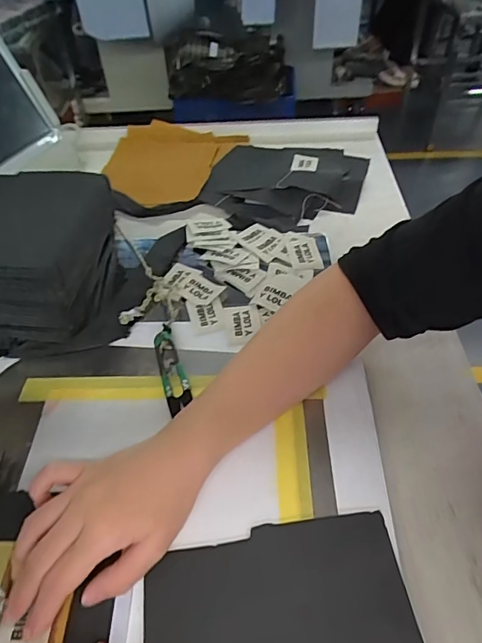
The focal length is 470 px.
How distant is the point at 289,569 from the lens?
30.9cm

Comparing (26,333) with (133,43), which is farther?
(133,43)

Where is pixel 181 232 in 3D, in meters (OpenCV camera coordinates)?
(-0.072, -0.106, 0.559)

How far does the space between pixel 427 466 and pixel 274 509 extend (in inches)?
5.33

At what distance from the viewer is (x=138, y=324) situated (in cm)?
46.1

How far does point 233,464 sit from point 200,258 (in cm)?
25.2

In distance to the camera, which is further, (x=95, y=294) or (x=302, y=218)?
(x=302, y=218)

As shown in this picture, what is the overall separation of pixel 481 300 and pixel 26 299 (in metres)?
0.359

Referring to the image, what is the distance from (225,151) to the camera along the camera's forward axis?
2.454ft

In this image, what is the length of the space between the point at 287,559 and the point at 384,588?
6.4 centimetres

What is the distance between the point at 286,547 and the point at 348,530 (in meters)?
0.045

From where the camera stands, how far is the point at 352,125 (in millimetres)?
769

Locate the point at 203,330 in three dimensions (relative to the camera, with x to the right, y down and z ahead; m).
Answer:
(-0.037, 0.009, 0.457)

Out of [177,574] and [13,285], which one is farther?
[13,285]

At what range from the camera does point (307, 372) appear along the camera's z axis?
1.239 ft

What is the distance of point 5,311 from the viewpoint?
0.406 m

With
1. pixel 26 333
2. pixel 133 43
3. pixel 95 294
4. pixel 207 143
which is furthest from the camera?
pixel 133 43

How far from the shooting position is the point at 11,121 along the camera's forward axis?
0.600m

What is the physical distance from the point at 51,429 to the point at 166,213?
0.337 meters

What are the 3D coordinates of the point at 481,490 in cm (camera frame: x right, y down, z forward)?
(18.8, 13.2, 36.5)

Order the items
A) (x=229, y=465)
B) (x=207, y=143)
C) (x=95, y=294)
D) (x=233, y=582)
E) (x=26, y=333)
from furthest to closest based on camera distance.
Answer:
(x=207, y=143), (x=95, y=294), (x=26, y=333), (x=229, y=465), (x=233, y=582)

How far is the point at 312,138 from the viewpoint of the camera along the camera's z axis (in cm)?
74.0

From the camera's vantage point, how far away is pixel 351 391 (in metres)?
0.419
